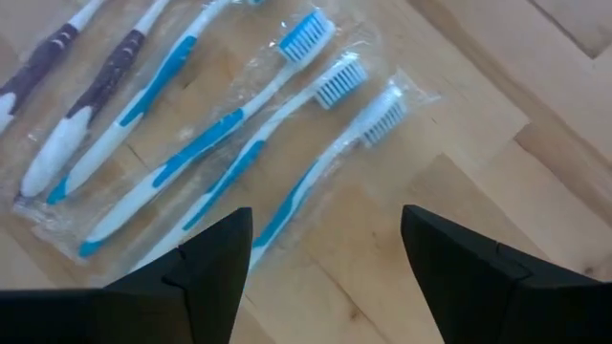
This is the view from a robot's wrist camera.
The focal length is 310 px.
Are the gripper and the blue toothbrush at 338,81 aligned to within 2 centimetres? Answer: no
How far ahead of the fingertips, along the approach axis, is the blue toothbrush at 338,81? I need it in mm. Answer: 66 millimetres
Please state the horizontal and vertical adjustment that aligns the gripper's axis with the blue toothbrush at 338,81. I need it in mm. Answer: right: 7 millimetres, up: 42 millimetres
